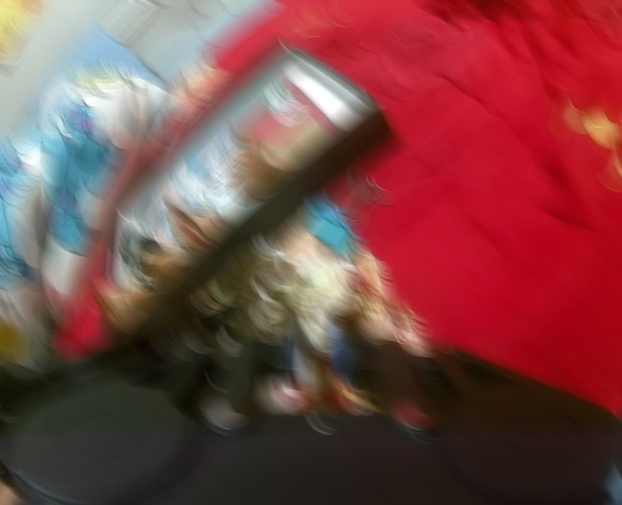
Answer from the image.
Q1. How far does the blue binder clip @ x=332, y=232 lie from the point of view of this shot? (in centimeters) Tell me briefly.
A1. Maybe 18.4 cm.

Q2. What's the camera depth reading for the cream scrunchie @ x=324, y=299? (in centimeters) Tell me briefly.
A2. Looks like 13.5 cm.

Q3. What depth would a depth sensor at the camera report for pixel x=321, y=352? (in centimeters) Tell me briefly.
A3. It's about 12.6 cm away.

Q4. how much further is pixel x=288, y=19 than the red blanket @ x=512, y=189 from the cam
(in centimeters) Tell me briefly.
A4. I'd say 34.3 cm.

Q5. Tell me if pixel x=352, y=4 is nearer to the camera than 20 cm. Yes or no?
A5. No

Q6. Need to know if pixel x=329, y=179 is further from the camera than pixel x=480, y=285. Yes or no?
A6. Yes

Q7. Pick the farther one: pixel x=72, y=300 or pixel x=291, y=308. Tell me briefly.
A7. pixel x=72, y=300

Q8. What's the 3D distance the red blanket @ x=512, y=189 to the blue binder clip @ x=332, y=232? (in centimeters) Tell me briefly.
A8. Roughly 10.3 cm in a straight line.

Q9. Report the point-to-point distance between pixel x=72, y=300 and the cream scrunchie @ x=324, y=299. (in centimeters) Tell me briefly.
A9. Somewhere around 55.0 cm.

